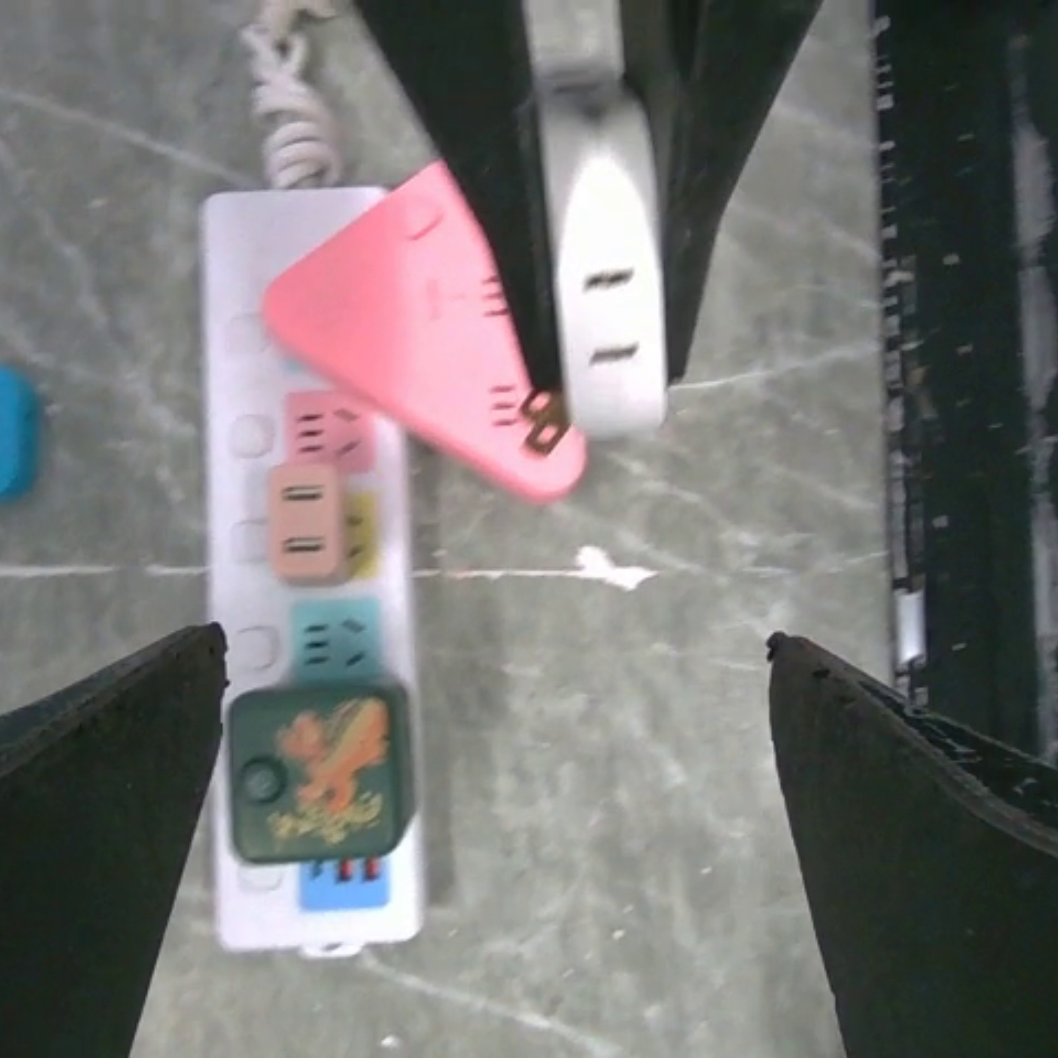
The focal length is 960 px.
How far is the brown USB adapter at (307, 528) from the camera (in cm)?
33.0
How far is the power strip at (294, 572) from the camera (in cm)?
37.6
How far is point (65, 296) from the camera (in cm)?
41.2
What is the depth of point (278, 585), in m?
0.372
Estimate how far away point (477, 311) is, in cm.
35.8
